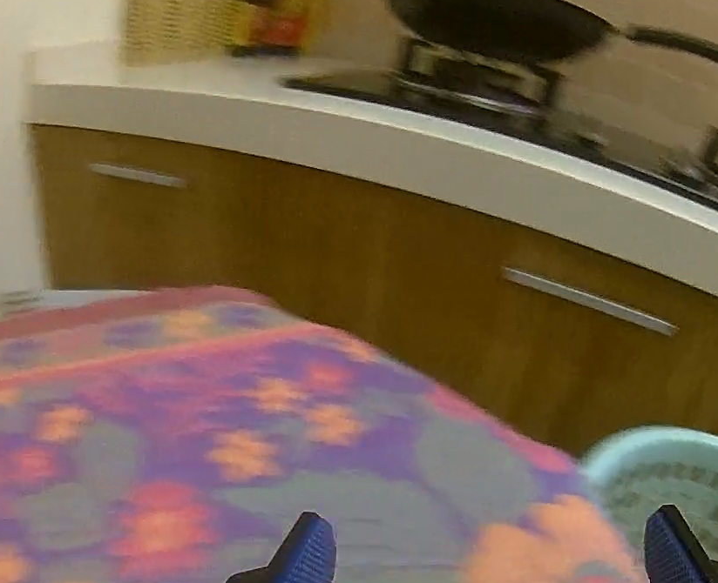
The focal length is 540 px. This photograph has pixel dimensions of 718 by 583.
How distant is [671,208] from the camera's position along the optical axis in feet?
1.180

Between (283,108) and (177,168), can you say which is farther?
(177,168)

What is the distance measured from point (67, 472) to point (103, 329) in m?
0.114

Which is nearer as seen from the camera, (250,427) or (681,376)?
(250,427)

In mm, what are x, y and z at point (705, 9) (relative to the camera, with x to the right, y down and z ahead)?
(549, -532, 701)

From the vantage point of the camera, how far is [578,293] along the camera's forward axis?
411 mm

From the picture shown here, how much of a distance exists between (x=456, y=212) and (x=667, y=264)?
0.571 feet

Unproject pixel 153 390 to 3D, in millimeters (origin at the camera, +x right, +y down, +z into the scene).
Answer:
(-114, 48, 274)

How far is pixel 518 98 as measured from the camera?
0.650 metres

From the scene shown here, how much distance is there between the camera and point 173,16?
0.663 metres

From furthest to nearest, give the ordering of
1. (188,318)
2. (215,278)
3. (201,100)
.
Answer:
(215,278), (201,100), (188,318)

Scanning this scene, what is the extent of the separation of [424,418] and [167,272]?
0.420 m

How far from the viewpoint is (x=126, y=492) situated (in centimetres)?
21.5

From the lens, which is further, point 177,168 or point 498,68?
point 498,68

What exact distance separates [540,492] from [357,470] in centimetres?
8.8

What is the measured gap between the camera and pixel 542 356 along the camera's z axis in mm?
455

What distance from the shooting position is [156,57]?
2.223 ft

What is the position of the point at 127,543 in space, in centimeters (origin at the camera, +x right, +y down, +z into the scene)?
(-10.2, 9.7, 19.2)

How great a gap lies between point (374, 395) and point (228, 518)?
0.108 m

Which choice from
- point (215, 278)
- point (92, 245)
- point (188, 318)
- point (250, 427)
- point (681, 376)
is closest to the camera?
point (250, 427)

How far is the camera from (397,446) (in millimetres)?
254

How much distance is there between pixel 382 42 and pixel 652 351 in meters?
0.800

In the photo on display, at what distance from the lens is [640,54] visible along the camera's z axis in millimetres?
788
